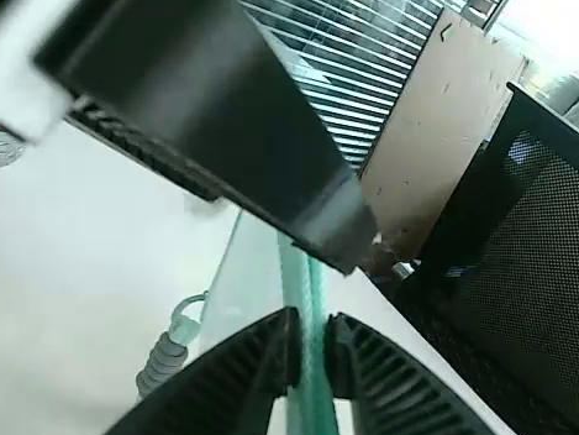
What's the camera depth reading for pixel [442, 284], in centimeters? Digits only.

79.8

What's the camera depth reading for pixel [35, 341], in centimeters? Digits only.

33.7

What's the camera depth reading for pixel [24, 291], in centimeters? Digits only.

36.3

What's the camera depth reading for pixel [180, 224], in centimeters? Digits only.

50.5

